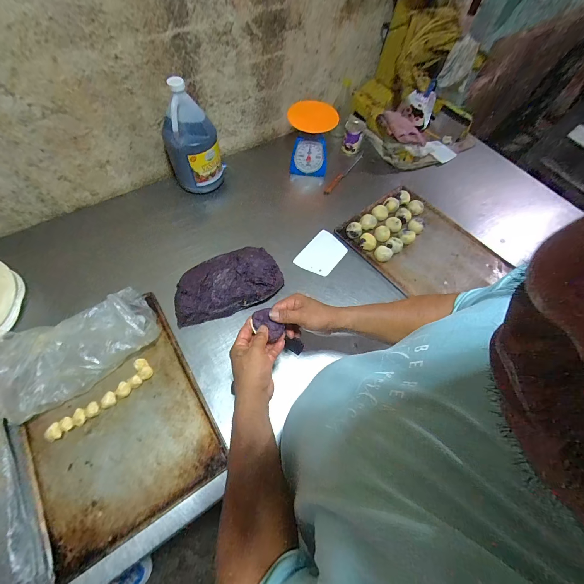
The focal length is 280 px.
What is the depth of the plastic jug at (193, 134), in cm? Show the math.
Endpoints: (175, 75), (203, 194)
Actual span: about 35.4 cm
Apparent span = sqrt((203 - 175)^2 + (194 - 75)^2) = 122 px
Distance = focal length * actual span / apparent span = 280 * 35.4 / 122 = 81.2 cm
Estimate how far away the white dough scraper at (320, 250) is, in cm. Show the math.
Endpoints: (335, 236), (305, 270)
Actual span: about 13.1 cm
Apparent span = sqrt((335 - 305)^2 + (270 - 236)^2) = 45 px
Distance = focal length * actual span / apparent span = 280 * 13.1 / 45 = 81.5 cm
